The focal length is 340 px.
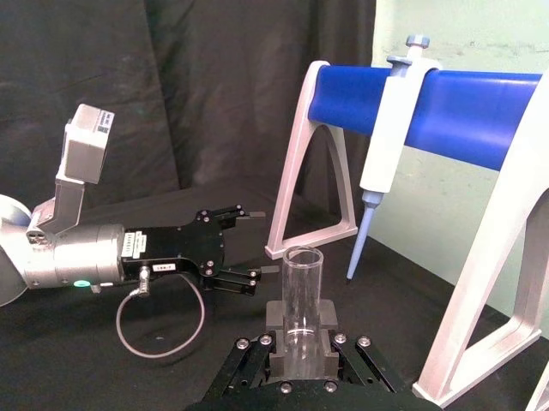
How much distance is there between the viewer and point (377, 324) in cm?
40.0

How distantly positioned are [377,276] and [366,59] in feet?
1.81

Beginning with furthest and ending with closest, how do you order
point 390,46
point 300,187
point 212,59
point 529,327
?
1. point 300,187
2. point 390,46
3. point 212,59
4. point 529,327

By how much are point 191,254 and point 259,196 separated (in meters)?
0.41

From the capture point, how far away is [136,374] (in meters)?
0.33

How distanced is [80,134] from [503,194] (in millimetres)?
290

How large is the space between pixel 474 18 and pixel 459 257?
48.6 cm

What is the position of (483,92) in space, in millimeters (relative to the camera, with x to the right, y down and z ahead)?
(161, -87, 257)

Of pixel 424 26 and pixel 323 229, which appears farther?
pixel 424 26

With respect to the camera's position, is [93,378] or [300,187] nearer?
[93,378]

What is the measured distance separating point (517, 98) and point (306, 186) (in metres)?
0.69

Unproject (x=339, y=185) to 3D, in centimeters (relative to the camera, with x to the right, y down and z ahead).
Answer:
(10.5, -3.4, 54.7)

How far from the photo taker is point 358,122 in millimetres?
374

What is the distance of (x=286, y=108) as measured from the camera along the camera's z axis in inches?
31.07

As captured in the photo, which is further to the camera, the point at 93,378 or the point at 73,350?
the point at 73,350

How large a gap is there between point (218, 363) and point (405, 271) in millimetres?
293

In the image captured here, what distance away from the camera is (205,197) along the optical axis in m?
0.72

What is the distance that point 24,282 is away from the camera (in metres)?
0.31

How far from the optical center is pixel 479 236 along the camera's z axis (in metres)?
0.25

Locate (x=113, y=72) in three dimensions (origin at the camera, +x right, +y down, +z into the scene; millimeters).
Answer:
(-291, -243, 608)

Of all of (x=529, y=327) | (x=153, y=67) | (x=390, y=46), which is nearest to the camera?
(x=529, y=327)

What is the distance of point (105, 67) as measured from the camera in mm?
598

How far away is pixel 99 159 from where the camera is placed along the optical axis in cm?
22.9
